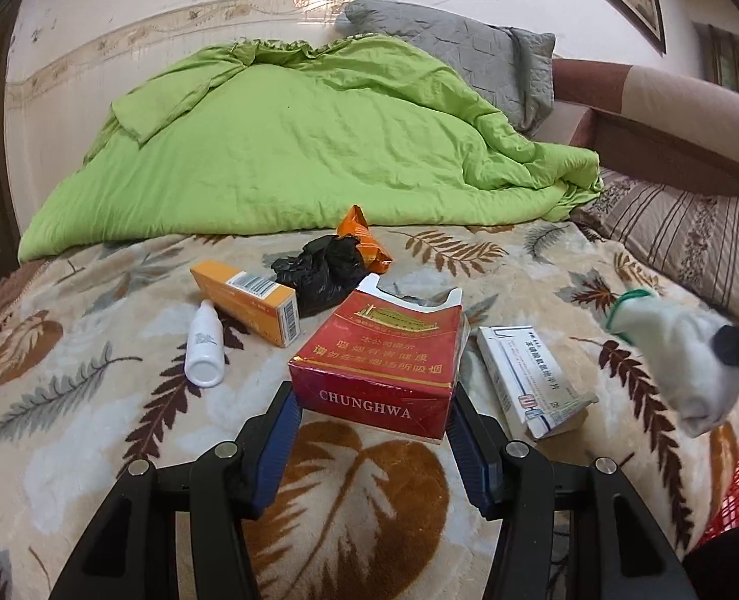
orange carton pixel: (252, 299)
black plastic bag position in the image: (323, 274)
the spot at (393, 269) camera depth: 358 millimeters.
the spot at (429, 58) to the spot at (508, 363) straight line: 730 millimeters.
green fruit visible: No.
the spot at (446, 181) distance from the green quilt at pixel (298, 136): 300 millimeters.
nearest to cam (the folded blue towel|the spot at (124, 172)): Folded blue towel not visible.
white bottle position in the image: (204, 348)
